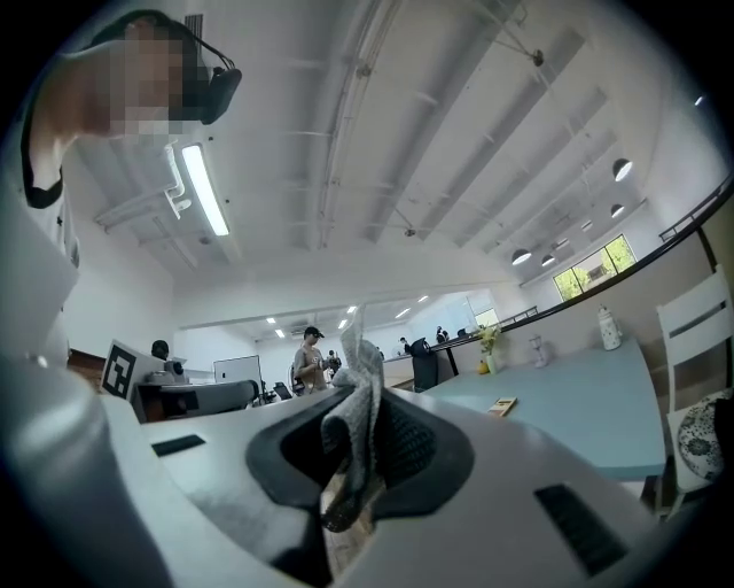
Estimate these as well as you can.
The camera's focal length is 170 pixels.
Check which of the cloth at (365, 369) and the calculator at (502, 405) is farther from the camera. The calculator
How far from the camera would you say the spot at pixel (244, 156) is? About 148.1 centimetres
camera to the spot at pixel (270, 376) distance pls About 498.5 centimetres
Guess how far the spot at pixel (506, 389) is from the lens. About 60.8 centimetres
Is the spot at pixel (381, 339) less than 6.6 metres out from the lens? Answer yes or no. Yes
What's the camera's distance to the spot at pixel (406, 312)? About 523.3 centimetres
